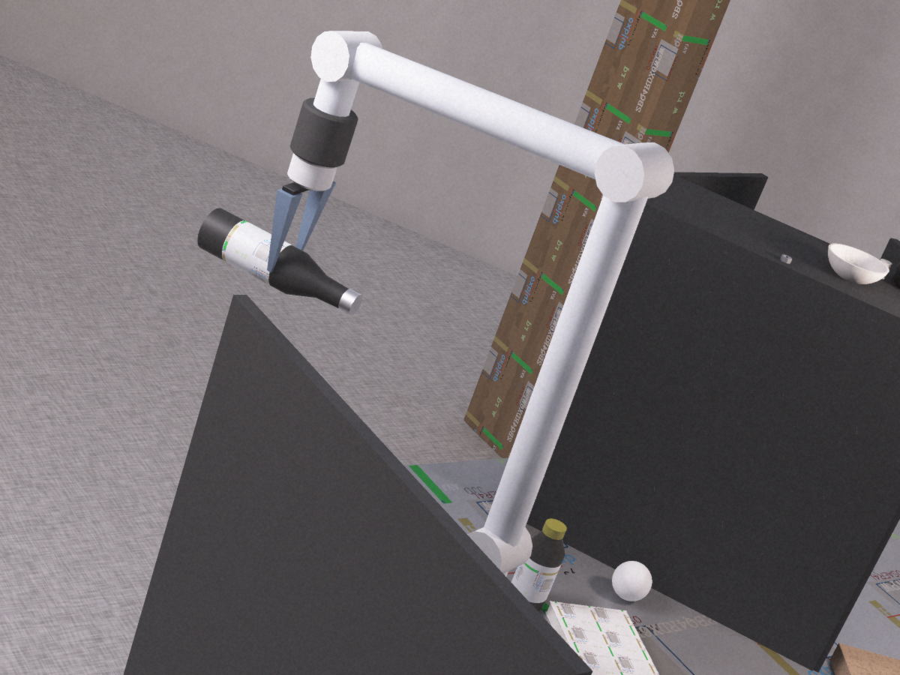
Any idea how wide the ball at column 631, row 580 is? [centimeters] Roughly 5 cm.
What's the distance from my viewpoint to the ball at column 631, row 580? [centimeters] The camera is 212 cm from the ball at column 631, row 580.
Give me the direct distance from the ball at column 631, row 580 to the bottle at column 287, row 268. [centimeters] That's roughly 66 cm.
Report the depth value at the bowl. [centimeters] That's 207 cm.
